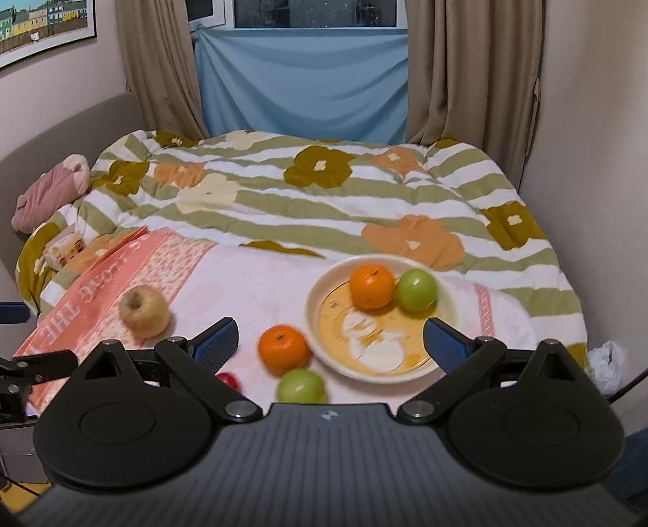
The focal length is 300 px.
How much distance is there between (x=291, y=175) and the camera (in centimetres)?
105.7

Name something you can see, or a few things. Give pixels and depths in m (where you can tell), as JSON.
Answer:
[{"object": "yellow apple", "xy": [144, 311], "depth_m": 0.328}, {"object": "pink plush", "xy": [53, 191]}, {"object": "cream plate", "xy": [324, 284], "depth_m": 0.410}, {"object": "green apple", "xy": [417, 290], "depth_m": 0.366}]

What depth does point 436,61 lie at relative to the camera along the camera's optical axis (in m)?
0.985

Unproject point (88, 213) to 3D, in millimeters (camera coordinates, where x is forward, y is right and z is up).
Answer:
(843, -879, 138)

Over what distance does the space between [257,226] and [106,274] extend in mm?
501

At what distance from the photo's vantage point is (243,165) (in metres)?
1.137

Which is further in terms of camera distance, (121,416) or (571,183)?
(571,183)

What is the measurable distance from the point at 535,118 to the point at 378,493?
1.521 meters

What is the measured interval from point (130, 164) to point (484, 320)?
137.3 centimetres

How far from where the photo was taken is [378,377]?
0.289 metres

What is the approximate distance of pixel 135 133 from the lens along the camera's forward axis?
3.901 ft

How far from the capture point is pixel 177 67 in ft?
4.046

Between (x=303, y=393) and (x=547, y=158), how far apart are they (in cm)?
133.8

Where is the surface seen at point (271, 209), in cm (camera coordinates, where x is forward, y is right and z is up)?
(92.1, -17.6, 12.8)

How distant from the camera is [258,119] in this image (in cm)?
155.1

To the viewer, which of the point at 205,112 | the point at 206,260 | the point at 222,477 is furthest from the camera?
the point at 205,112

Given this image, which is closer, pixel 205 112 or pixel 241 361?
pixel 241 361

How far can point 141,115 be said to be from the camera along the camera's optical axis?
1402 millimetres
